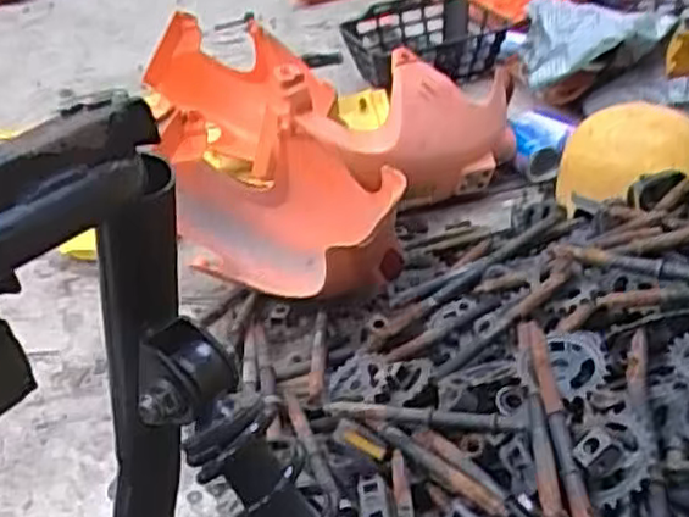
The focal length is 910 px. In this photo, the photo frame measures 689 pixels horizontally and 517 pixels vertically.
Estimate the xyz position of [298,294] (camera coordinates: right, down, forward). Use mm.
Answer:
(-62, 48, 1221)

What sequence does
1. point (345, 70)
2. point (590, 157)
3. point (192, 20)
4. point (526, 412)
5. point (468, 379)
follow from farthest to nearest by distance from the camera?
point (345, 70) → point (192, 20) → point (590, 157) → point (468, 379) → point (526, 412)

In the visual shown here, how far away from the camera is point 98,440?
3.428 ft

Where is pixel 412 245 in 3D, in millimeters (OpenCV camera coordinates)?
(96, -18, 1278)

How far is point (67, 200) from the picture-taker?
296 mm

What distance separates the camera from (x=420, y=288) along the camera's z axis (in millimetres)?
1137

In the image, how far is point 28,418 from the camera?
3.556 feet

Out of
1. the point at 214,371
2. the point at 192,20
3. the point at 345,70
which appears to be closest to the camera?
the point at 214,371

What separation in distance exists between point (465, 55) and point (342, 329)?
3.220 feet

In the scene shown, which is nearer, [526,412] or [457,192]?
[526,412]

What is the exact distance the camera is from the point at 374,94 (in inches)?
67.05

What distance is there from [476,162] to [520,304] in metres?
0.49

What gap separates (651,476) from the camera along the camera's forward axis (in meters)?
0.74

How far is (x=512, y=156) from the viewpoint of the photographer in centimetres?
152.1

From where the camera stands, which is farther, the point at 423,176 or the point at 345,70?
the point at 345,70

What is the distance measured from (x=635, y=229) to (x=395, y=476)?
39.6 cm

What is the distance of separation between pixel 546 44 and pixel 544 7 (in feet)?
0.51

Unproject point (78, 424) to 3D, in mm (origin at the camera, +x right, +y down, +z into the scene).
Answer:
(-316, 198, 1070)

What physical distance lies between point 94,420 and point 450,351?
42.9cm

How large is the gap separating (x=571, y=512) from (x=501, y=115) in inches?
33.94

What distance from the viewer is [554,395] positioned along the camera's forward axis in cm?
84.5

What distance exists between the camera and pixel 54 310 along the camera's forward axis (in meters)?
1.31
